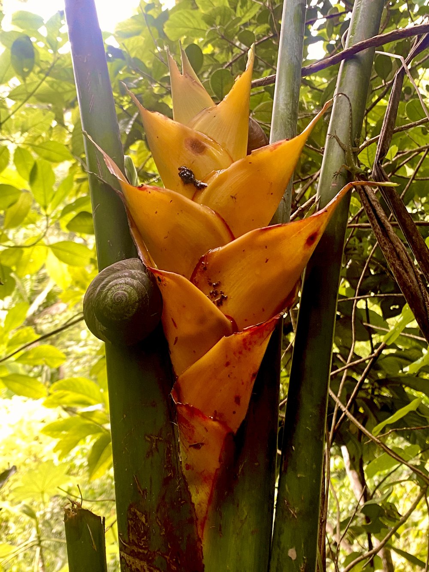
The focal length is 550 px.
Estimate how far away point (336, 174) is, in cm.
35.9
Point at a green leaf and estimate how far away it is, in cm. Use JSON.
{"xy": [70, 432], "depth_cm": 73.4}
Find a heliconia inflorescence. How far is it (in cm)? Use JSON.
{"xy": [216, 256], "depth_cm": 31.6}
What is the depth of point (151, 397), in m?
0.312
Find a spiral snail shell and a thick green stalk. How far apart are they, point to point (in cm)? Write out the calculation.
Spiral snail shell: pixel (122, 302), depth ~ 29.9 cm
Thick green stalk: pixel (260, 424), depth ~ 31.8 cm
Gap across the image ~ 10.4 cm
Depth gap = 31.8 - 29.9 = 1.9 cm
Straight-line distance = sqrt(gap across the image**2 + depth gap**2) = sqrt(10.4**2 + 1.9**2) = 10.6 cm
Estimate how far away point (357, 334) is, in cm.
75.5
